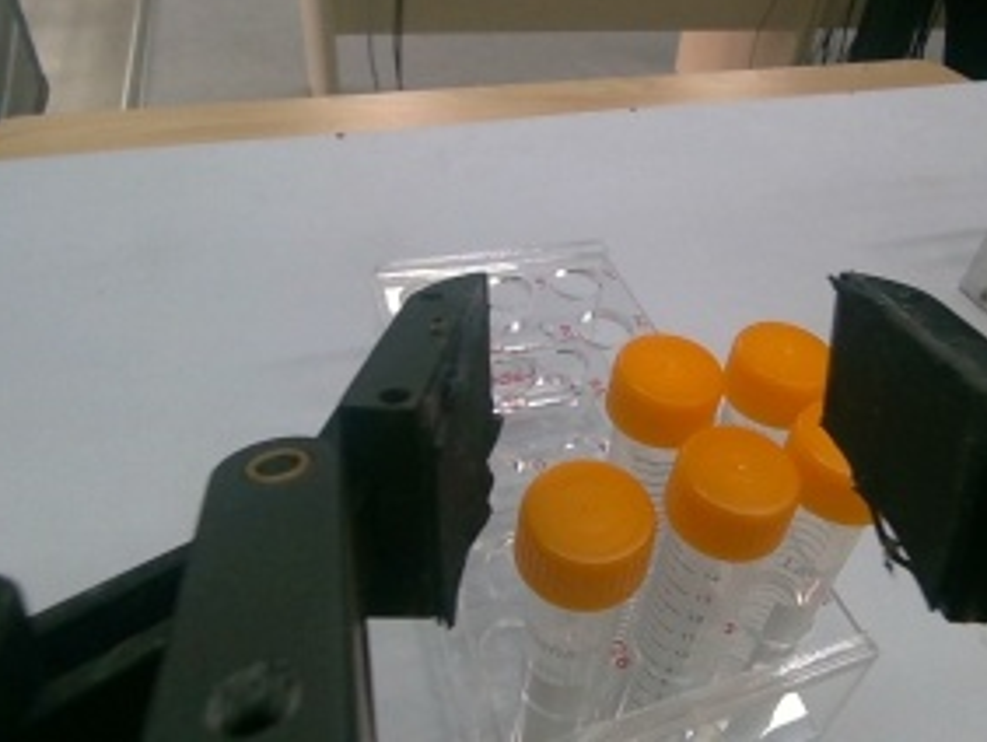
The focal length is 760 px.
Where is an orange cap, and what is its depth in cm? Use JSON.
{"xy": [586, 516], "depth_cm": 11.3}
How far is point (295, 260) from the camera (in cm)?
35.4
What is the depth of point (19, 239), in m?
0.343
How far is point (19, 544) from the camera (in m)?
0.229
